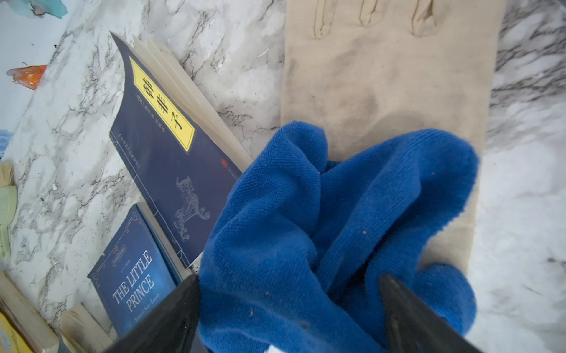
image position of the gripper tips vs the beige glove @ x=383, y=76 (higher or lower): lower
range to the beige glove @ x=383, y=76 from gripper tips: 5 in
